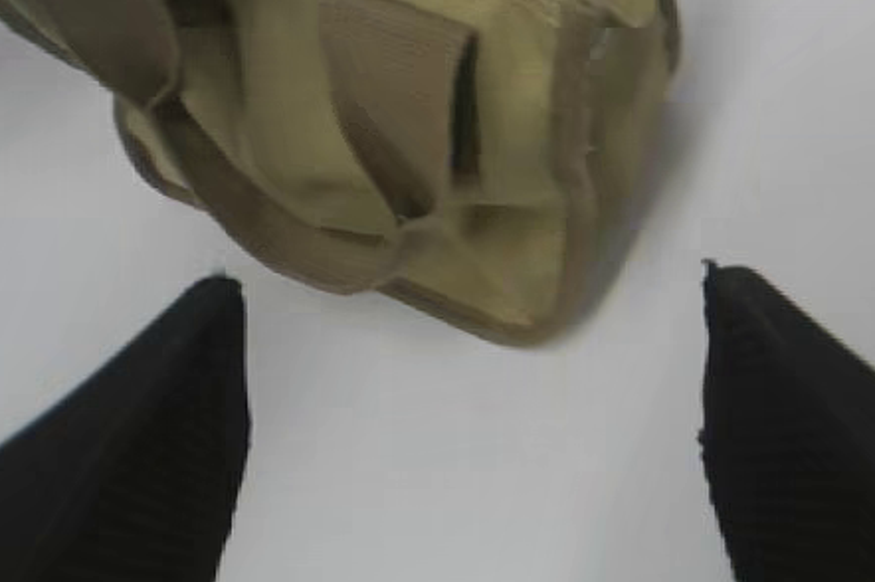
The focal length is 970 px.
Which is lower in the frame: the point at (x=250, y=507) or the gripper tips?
The point at (x=250, y=507)
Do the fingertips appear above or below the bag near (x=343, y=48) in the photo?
Below
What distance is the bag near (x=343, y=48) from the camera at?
Approx. 307 millimeters
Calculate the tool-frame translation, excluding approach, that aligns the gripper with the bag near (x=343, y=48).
Left 38 millimeters and down 25 millimeters
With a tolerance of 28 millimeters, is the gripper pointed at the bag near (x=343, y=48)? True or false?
False
